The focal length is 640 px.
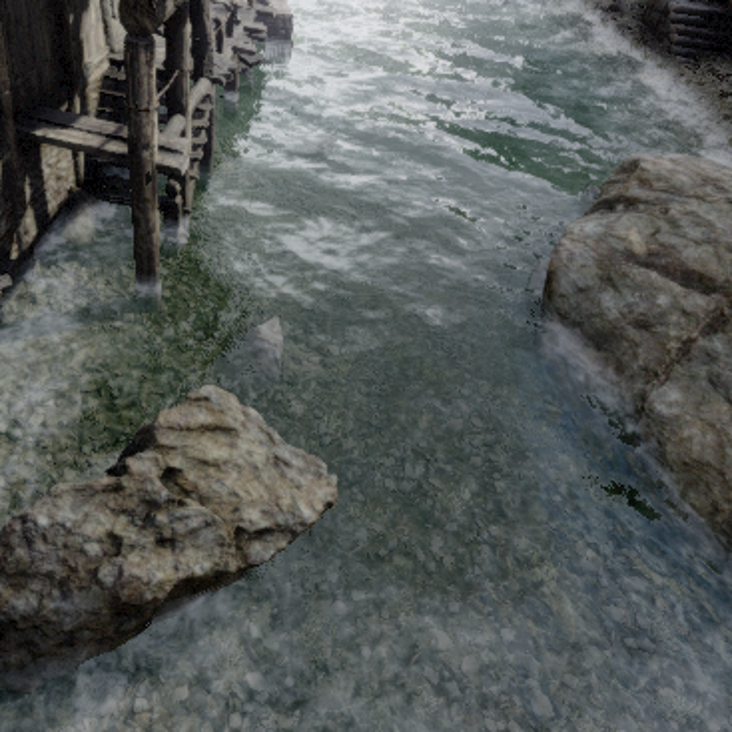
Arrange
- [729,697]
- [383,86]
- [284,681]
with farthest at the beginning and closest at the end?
1. [383,86]
2. [729,697]
3. [284,681]

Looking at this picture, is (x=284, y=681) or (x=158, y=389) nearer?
(x=284, y=681)

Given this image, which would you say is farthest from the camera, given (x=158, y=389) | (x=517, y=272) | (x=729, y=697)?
(x=517, y=272)

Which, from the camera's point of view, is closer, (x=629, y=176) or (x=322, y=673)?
(x=322, y=673)

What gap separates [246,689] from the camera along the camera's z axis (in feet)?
22.5

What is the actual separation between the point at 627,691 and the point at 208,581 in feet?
16.1

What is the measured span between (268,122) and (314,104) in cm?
257

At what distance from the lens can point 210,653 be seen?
22.9ft

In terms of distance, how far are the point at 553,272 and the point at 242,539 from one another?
7.96 meters

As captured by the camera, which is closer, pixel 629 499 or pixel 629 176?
pixel 629 499

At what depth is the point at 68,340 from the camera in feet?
31.6

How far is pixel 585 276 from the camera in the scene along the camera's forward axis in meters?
11.7

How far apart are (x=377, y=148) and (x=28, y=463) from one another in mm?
13542

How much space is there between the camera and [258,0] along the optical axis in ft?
69.8

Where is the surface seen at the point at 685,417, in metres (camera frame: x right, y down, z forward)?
(4.45, 0.68, 9.92)

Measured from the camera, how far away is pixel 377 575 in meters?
8.24

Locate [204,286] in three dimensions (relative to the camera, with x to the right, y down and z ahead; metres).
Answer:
(-3.06, -1.51, 11.59)

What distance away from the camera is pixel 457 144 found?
63.4 ft

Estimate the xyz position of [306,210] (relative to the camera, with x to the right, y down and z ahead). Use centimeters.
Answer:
(-144, -365, 1456)

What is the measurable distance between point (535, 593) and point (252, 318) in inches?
242

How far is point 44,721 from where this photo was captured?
608cm

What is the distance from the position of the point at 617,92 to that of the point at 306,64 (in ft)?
38.1

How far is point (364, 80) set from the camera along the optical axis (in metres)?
22.5
